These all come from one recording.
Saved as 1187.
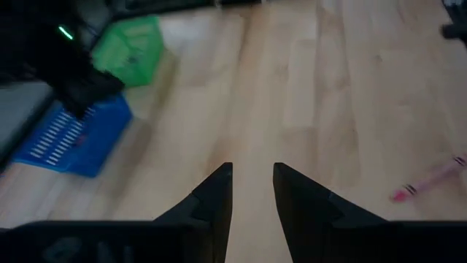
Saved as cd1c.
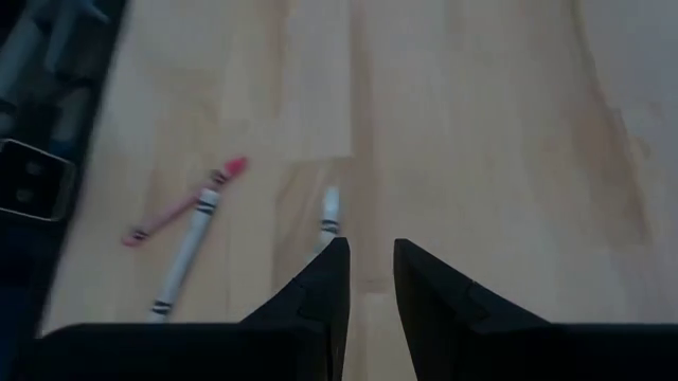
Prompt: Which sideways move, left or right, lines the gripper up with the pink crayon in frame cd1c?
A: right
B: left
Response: B

